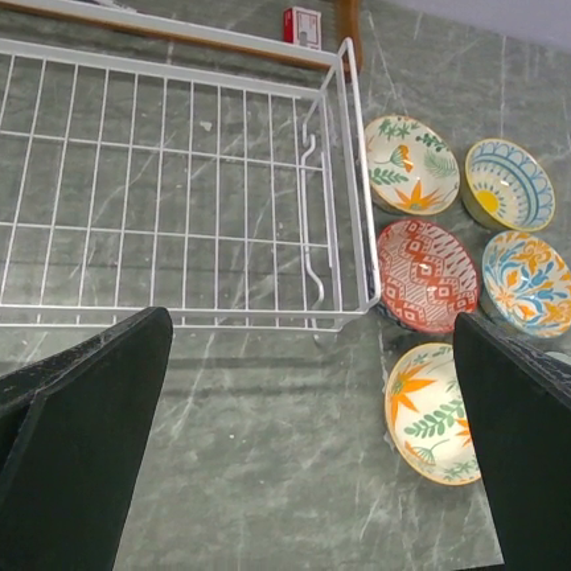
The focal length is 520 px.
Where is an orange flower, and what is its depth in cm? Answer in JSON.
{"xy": [414, 201], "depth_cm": 58.7}
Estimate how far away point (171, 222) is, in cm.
49.2
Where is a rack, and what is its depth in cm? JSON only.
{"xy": [79, 188], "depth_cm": 47.5}
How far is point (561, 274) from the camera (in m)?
0.57
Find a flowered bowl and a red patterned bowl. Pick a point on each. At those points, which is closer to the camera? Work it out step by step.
Flowered bowl: pixel (426, 411), depth ≈ 49.3 cm
Red patterned bowl: pixel (428, 274), depth ≈ 54.8 cm
Compare the depths: 49.3 < 54.8
Answer: flowered bowl
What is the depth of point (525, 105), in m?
0.75
